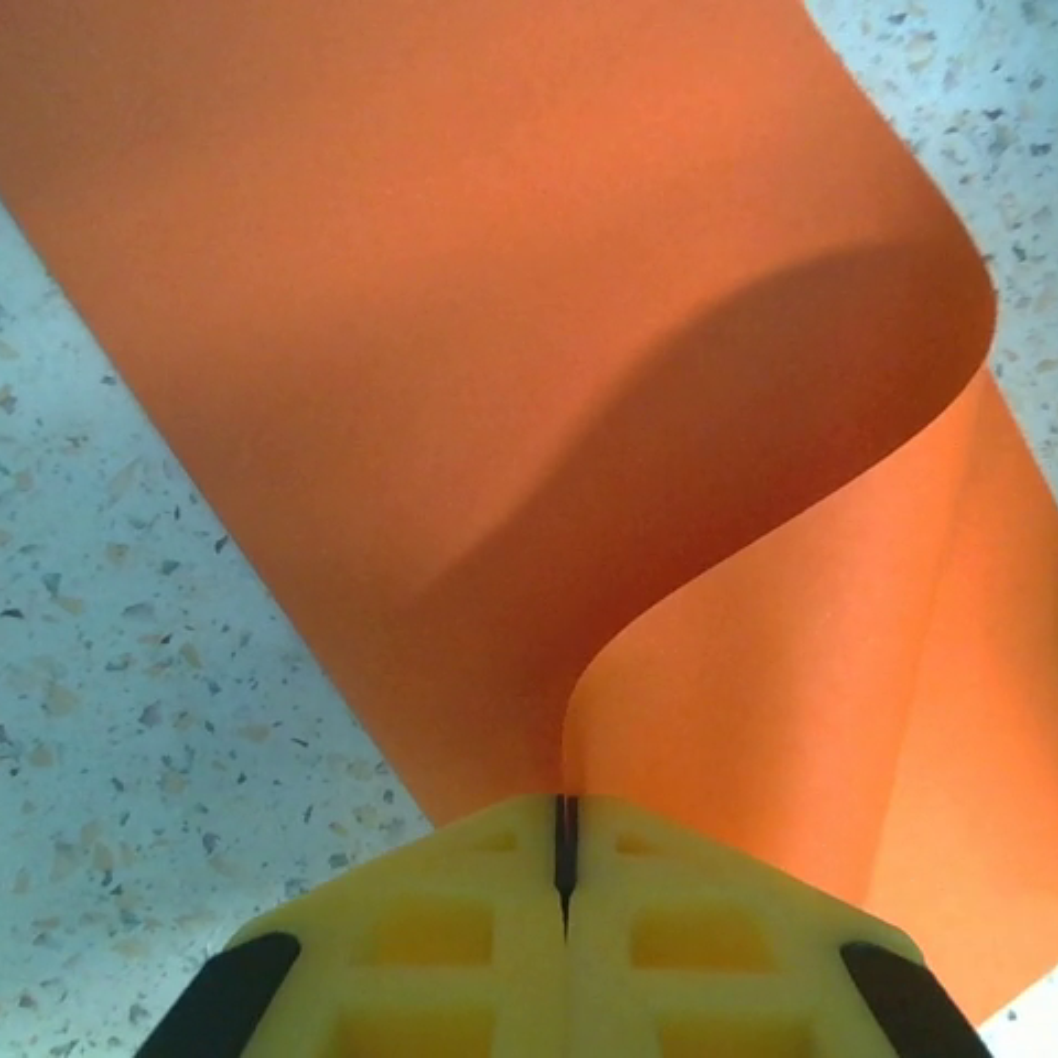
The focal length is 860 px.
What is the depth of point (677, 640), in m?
0.094
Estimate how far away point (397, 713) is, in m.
0.105
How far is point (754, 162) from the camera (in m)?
0.108
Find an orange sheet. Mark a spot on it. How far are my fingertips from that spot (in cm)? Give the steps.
Where the fingertips would meet: at (569, 843), depth: about 9.3 cm
Orange sheet: at (554, 329), depth: about 10.5 cm
Forward = object depth - fingertip depth = 10.5 - 9.3 = 1.2 cm
Right of the fingertips: about -0.2 cm
Down from the fingertips: about -5.9 cm
Straight-line distance = sqrt(forward^2 + right^2 + down^2) = sqrt(1.2^2 + (-0.2)^2 + (-5.9)^2) = 6.0 cm
